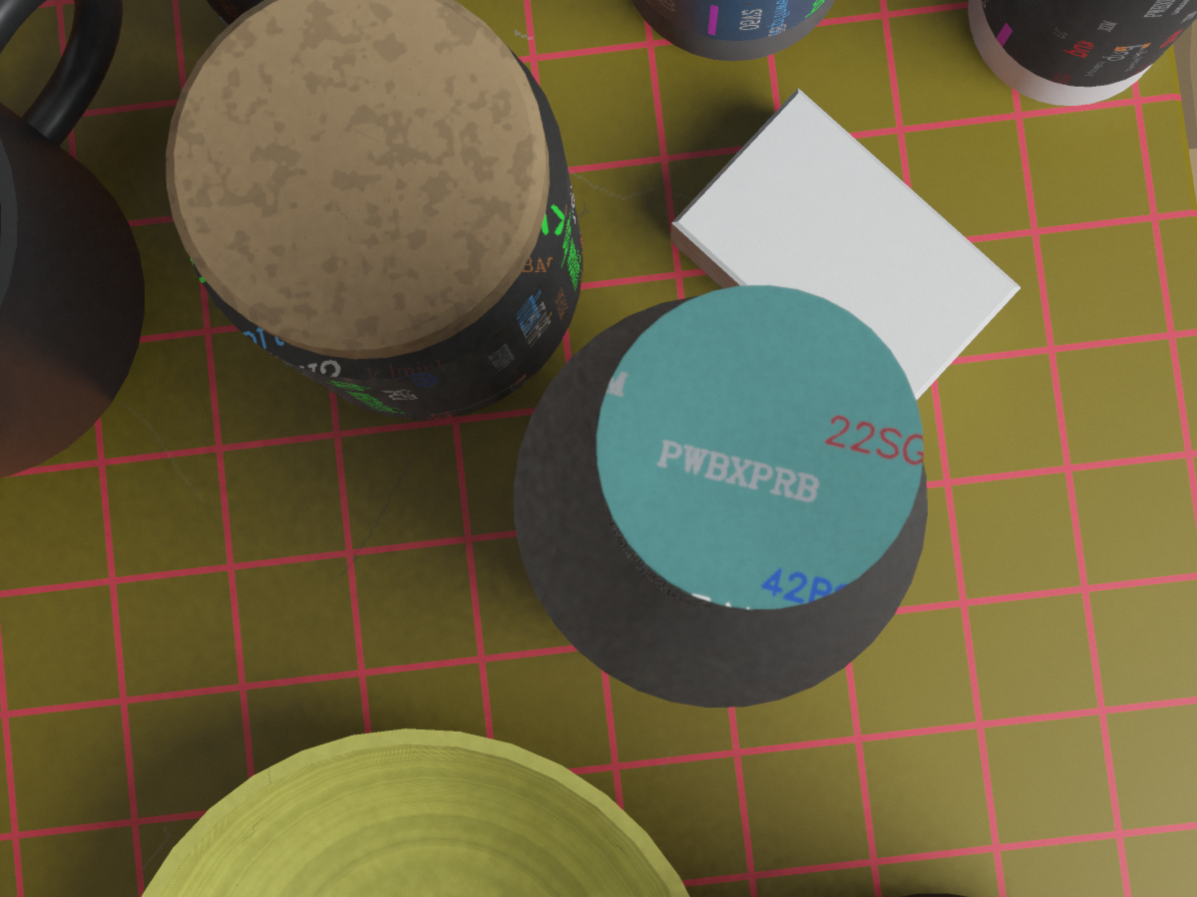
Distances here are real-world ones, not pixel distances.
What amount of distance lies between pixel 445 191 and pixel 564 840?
15.0cm

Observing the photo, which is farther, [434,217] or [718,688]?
[434,217]

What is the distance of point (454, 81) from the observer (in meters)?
0.30

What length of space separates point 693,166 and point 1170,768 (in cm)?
17.0

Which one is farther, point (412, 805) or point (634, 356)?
point (412, 805)

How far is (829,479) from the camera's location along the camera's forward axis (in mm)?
160

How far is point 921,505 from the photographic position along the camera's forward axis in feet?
0.81

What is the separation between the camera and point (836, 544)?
6.30 inches

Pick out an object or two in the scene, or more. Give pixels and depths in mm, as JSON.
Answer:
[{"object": "bottle", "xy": [724, 495], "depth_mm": 161}]

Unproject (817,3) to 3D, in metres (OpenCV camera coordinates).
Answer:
(0.047, -0.096, 0.379)

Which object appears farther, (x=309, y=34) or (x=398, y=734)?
(x=398, y=734)

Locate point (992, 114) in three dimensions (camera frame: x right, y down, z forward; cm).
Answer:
(8.9, -7.6, 39.7)

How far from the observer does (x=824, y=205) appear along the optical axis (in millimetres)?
374

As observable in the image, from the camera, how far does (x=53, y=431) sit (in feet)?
1.25

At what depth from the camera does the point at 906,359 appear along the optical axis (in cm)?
37.1

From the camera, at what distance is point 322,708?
1.280 ft

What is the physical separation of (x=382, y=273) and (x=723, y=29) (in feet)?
0.39

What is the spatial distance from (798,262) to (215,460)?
0.452 ft
